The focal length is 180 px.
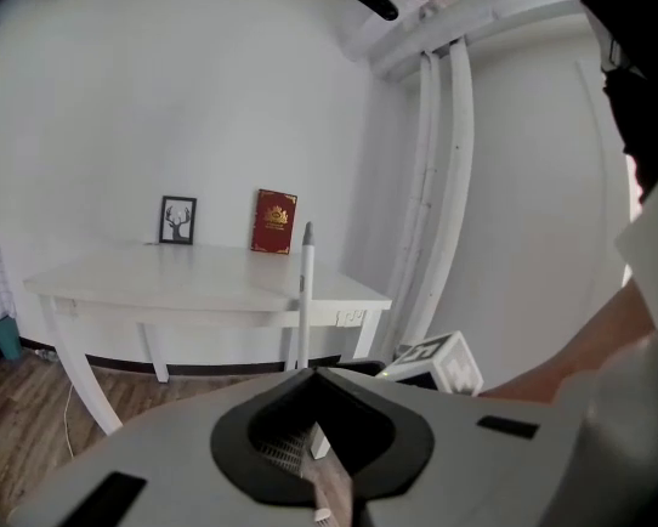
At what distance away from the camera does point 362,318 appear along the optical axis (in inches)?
16.56

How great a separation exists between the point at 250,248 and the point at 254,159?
0.398 meters

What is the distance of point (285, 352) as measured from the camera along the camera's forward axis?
0.966 meters

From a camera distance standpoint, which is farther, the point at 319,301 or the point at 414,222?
the point at 414,222

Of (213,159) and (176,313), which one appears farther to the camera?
(213,159)

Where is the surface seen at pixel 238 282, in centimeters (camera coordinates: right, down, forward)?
(-18.6, 3.8, 34.8)

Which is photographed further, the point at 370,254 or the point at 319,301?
the point at 370,254

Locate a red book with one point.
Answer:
(273, 222)

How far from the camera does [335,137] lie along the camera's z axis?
845 mm

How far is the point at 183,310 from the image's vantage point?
0.240m

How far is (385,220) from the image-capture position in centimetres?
110.0

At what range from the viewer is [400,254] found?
0.812 m

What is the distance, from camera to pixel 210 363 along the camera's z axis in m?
0.773

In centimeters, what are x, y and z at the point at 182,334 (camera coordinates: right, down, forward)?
(-69.9, 34.0, 68.4)

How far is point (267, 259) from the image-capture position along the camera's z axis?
0.640m

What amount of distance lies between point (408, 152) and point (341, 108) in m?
0.497

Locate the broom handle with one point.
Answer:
(305,290)

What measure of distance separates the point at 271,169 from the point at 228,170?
186mm

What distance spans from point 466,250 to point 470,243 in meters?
0.037
